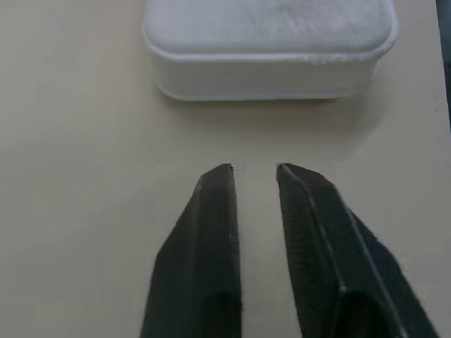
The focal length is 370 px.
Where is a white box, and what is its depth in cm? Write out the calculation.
Position in the image: (266, 11)
Edge pixels: (146, 11), (394, 11)
Apparent size = 394 - 146 = 248 px
Actual size ≈ 7.9 cm
Distance from the camera = focal length × actual size / apparent size = 370 × 7.9 / 248 = 11.8 cm
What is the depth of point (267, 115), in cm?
13.6
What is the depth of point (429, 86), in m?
0.14
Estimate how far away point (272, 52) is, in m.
0.11
